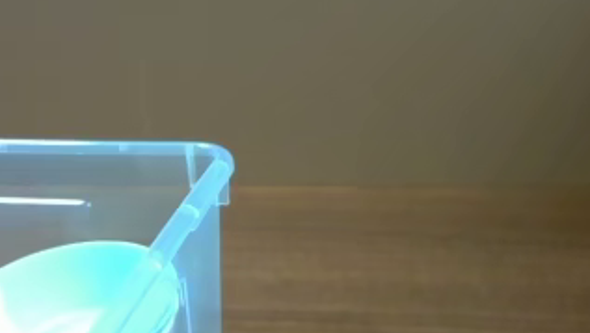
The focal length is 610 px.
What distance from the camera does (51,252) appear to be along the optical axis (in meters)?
0.389

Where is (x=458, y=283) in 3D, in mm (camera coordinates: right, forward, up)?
(128, 457, -91)

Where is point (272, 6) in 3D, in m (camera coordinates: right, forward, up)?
(-0.019, 0.574, 0.146)

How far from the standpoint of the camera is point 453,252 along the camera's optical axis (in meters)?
0.502

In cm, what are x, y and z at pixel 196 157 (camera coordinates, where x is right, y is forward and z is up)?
(-5.8, 37.3, 0.5)

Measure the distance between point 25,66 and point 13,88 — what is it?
0.092 ft

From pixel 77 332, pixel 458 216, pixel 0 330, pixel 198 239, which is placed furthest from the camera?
pixel 458 216

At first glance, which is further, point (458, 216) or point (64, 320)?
point (458, 216)

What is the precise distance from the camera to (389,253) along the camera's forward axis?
504 millimetres

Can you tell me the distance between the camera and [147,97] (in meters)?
0.624

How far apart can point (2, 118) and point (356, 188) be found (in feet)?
1.208

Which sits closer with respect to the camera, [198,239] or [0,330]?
[0,330]

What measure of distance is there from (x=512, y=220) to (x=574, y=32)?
0.186 metres

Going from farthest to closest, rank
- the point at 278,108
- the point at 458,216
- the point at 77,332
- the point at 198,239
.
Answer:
the point at 278,108
the point at 458,216
the point at 77,332
the point at 198,239

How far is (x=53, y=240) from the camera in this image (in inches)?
16.22

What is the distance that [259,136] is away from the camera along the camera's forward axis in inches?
24.73

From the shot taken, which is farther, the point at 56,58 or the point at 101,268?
the point at 56,58

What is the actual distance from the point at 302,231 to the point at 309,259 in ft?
0.162

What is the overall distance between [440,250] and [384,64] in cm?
19.1

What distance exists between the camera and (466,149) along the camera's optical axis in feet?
2.005

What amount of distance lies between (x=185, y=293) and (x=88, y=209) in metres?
0.118

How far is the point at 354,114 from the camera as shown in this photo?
60.8cm

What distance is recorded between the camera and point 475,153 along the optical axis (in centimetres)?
61.2
